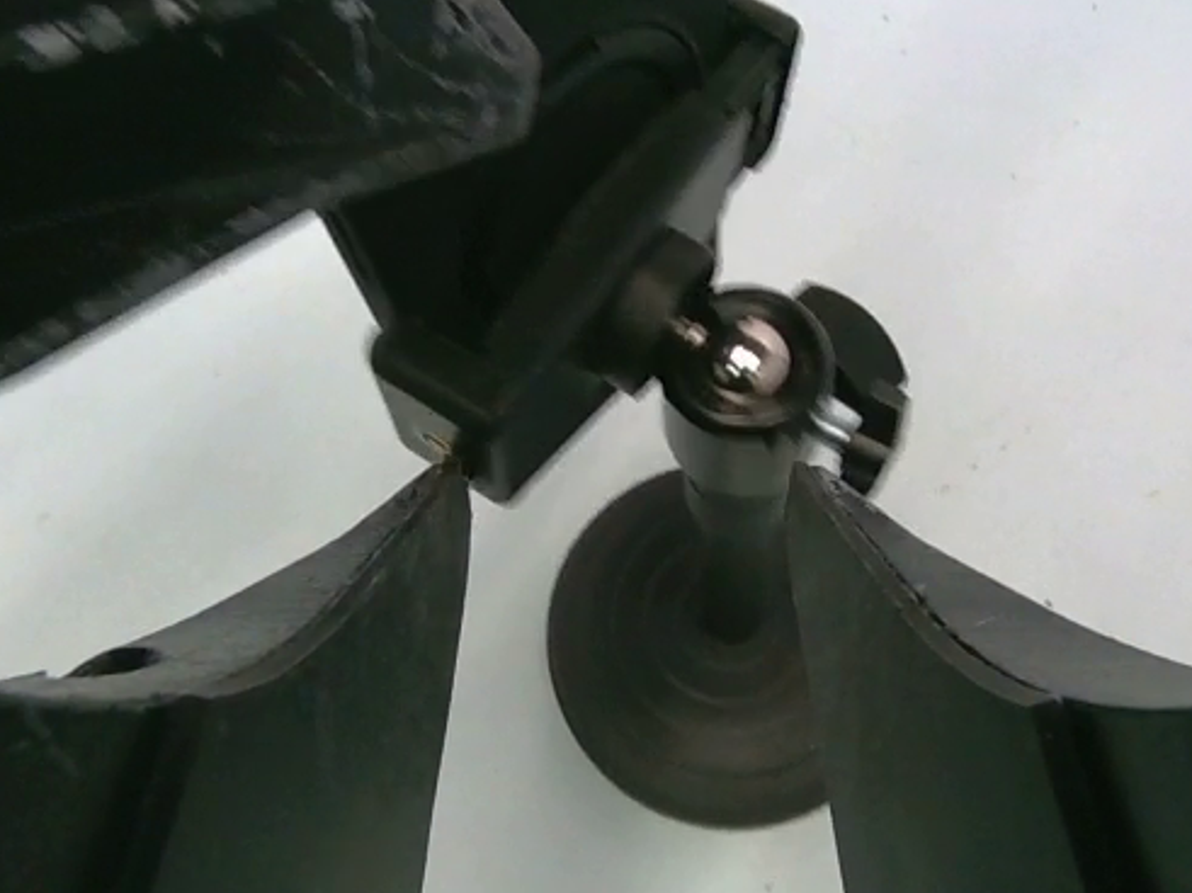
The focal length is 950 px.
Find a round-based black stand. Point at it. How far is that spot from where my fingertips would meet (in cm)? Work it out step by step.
Where the fingertips would meet: at (629, 488), depth: about 14.9 cm
Round-based black stand: at (688, 702), depth: about 28.4 cm
Forward = object depth - fingertip depth = 28.4 - 14.9 = 13.5 cm
Right of the fingertips: about 1.6 cm
Down from the fingertips: about 8.0 cm
Distance = sqrt(forward^2 + right^2 + down^2) = sqrt(13.5^2 + 1.6^2 + 8.0^2) = 15.8 cm
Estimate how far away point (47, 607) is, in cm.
31.4
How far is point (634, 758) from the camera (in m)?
0.276
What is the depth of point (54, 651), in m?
0.305
